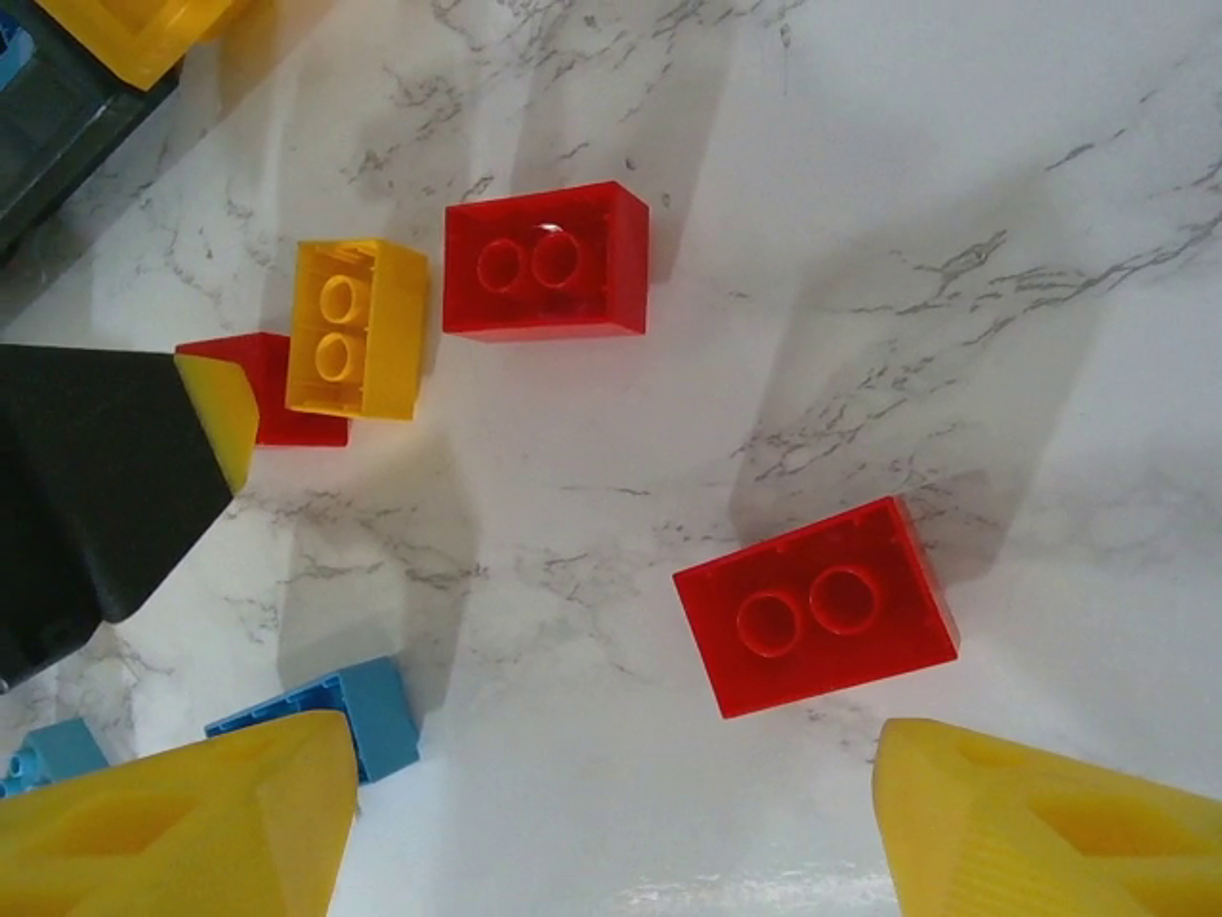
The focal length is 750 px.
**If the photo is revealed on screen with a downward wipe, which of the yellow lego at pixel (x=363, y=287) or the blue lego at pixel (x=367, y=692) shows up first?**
The yellow lego

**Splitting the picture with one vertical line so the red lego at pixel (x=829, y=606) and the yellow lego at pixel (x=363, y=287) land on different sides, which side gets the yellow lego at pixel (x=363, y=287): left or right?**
Left

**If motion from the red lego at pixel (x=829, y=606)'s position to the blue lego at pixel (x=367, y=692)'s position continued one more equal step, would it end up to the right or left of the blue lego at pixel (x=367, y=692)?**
Left

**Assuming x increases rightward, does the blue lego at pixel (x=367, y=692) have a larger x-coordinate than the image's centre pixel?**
No

